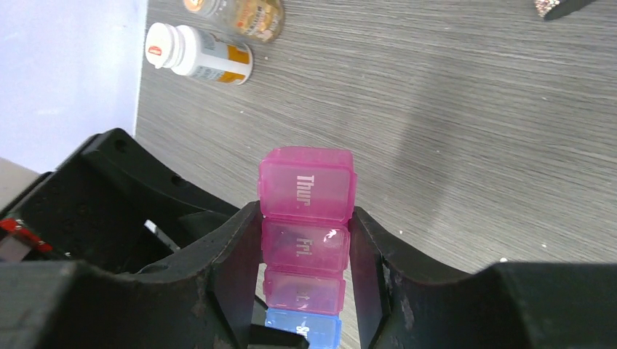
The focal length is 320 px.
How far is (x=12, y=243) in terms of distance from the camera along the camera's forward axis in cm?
12.3

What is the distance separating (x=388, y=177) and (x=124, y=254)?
0.211 metres

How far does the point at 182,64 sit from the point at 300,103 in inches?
4.90

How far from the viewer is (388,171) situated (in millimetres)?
284

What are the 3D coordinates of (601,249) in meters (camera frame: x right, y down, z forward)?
(0.188, 0.048, 0.202)

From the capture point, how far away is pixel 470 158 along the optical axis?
243 millimetres

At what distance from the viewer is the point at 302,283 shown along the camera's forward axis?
5.91 inches

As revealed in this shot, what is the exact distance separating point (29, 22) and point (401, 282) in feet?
2.102

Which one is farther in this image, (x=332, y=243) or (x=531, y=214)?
(x=531, y=214)

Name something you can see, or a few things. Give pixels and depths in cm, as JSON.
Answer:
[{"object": "containers", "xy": [307, 185], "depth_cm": 12.6}]

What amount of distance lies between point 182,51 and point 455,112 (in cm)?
25.6

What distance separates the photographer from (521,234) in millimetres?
227

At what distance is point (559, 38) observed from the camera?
0.669ft

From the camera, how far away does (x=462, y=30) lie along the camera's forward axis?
23.7cm

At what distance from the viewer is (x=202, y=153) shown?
449 mm

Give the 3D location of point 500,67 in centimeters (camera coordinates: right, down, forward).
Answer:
(13.7, -7.8, 22.5)

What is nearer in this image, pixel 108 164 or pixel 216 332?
pixel 216 332
